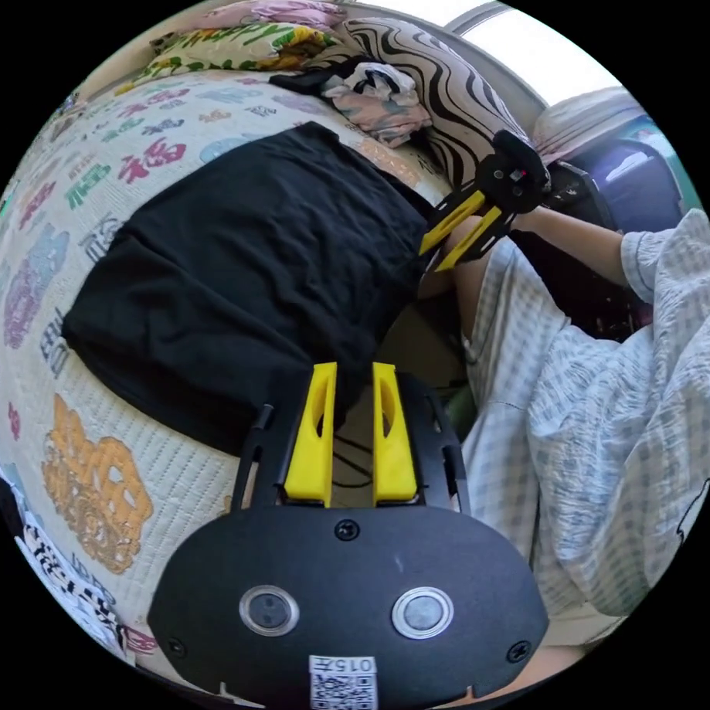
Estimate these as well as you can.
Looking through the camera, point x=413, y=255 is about 12.3 in away.
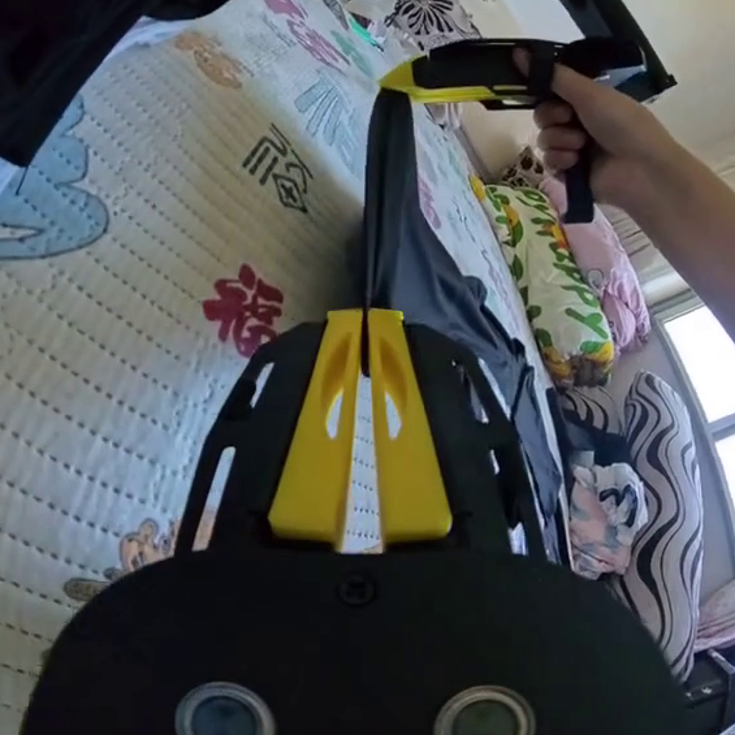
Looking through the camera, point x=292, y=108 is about 9.7 in away.
